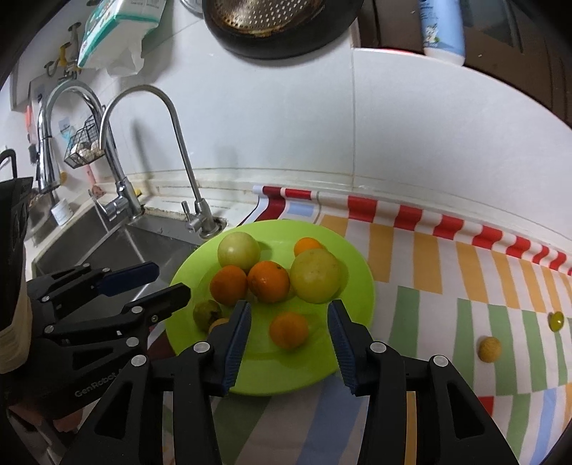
true width of the yellow fruit at x=314, y=272 (centimeters): 4.7
less depth (the green plate at x=271, y=370 vs the striped cloth at x=453, y=281): green plate
